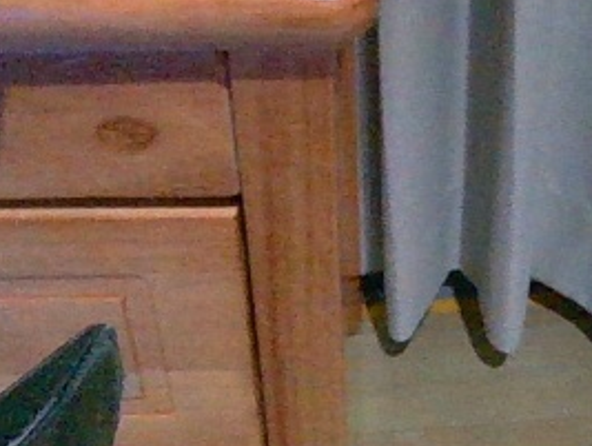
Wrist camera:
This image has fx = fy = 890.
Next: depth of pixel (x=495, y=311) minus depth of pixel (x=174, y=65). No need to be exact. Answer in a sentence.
From the camera, pixel (x=495, y=311) is more distant than pixel (x=174, y=65) by 502 millimetres.
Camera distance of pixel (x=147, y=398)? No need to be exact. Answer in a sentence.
The estimated depth of pixel (x=147, y=398) from the camera is 429 millimetres.
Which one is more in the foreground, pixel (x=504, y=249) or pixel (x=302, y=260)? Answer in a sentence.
Checking pixel (x=504, y=249) against pixel (x=302, y=260), the one with less depth is pixel (x=302, y=260).
